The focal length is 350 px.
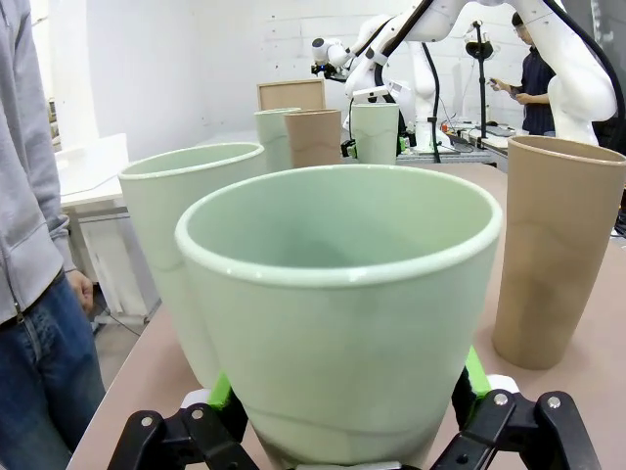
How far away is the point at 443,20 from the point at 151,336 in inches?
30.01

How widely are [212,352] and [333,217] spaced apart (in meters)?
0.133

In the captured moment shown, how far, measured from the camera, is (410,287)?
5.8cm

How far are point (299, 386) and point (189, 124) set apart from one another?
316.8 cm

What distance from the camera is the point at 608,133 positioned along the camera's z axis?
205.2cm

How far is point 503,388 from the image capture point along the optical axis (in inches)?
3.72

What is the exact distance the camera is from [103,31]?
1.466 m

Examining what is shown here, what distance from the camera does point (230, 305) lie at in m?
0.068

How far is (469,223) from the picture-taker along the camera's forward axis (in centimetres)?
9.8

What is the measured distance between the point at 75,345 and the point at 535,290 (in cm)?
62.9

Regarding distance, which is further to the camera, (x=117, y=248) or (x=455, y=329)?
(x=117, y=248)

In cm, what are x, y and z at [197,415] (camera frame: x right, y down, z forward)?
(-3.4, 5.1, 9.2)

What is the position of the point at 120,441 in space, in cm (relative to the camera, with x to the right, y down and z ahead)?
(-5.3, 5.5, 7.6)

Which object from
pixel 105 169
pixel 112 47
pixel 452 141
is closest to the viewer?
pixel 105 169

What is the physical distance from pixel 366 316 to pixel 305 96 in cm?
222.6

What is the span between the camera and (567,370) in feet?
0.687

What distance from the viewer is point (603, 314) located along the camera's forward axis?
255 millimetres

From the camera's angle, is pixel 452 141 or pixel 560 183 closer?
pixel 560 183

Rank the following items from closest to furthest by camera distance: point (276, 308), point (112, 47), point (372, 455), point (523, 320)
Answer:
point (276, 308) < point (372, 455) < point (523, 320) < point (112, 47)

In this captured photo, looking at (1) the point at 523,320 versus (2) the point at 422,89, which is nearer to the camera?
(1) the point at 523,320

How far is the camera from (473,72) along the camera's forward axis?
290.8cm

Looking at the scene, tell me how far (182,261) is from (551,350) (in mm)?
249

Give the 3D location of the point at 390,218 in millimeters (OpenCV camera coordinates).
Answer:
(29, -8, 131)
